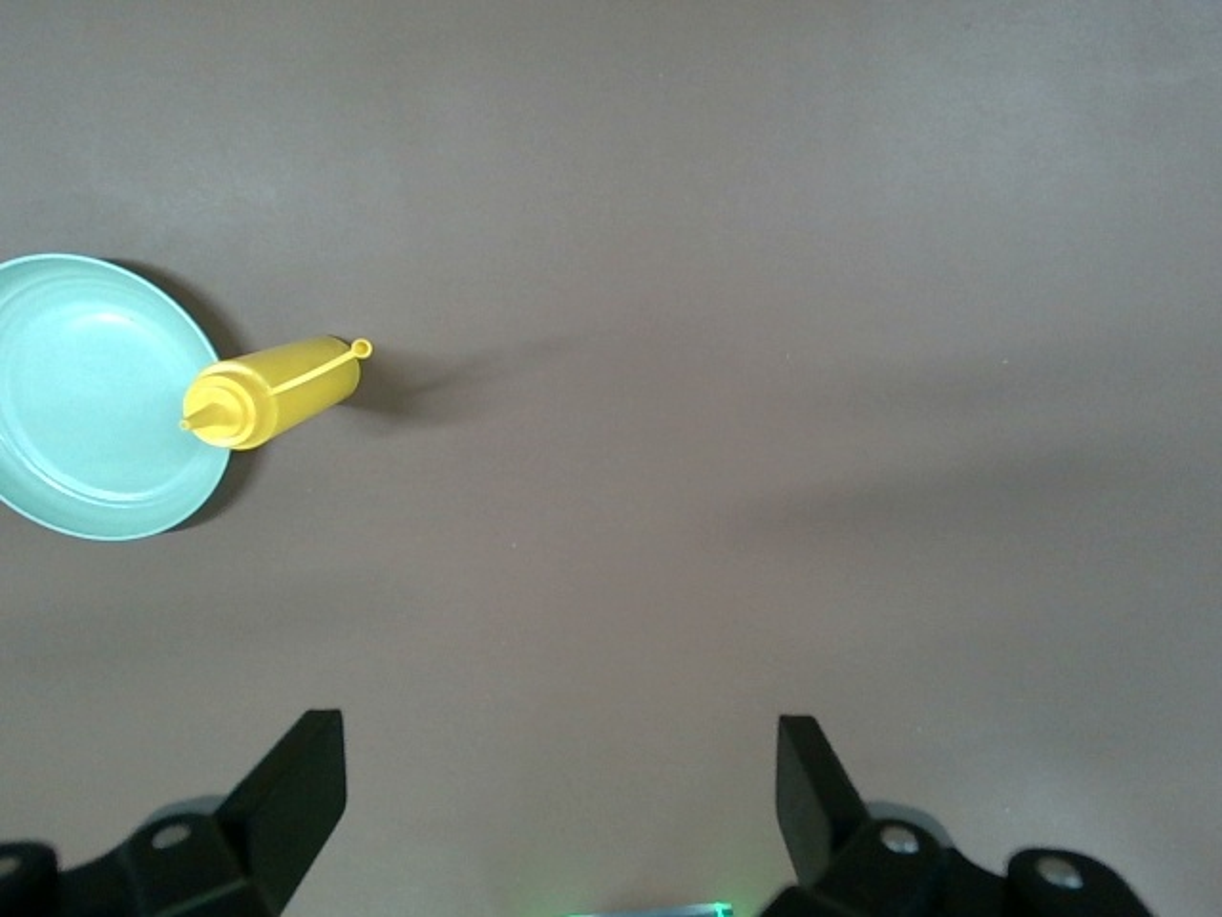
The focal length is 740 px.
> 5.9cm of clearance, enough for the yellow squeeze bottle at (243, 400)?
yep
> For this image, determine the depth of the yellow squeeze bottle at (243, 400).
37.4cm
